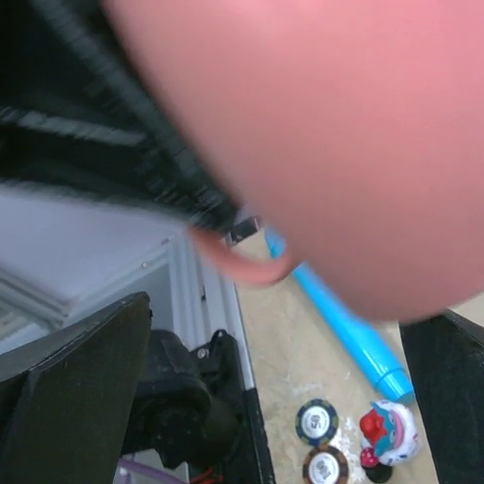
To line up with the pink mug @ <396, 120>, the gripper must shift right.
